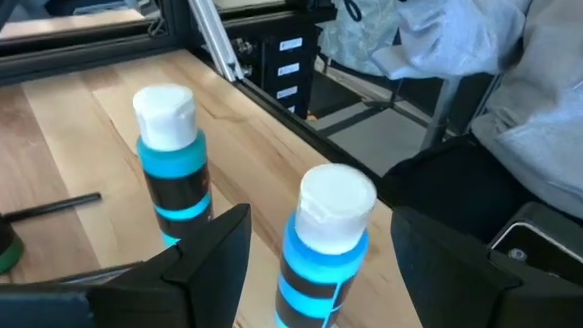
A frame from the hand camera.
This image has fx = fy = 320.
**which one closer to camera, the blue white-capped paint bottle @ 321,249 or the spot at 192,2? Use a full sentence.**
Between the spot at 192,2 and the blue white-capped paint bottle @ 321,249, the nearer to the camera turns out to be the blue white-capped paint bottle @ 321,249.

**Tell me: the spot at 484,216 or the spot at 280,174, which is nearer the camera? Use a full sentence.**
In the depth comparison of the spot at 484,216 and the spot at 280,174, the closer one is the spot at 280,174.

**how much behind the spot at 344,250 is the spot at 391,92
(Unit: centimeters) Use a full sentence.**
Subtracting the depth of the spot at 344,250 from that of the spot at 391,92 gives 205.2 cm.

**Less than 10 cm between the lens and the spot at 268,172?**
no

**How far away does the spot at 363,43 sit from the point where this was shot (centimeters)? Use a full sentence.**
By my estimate, the spot at 363,43 is 207.7 cm from the camera.

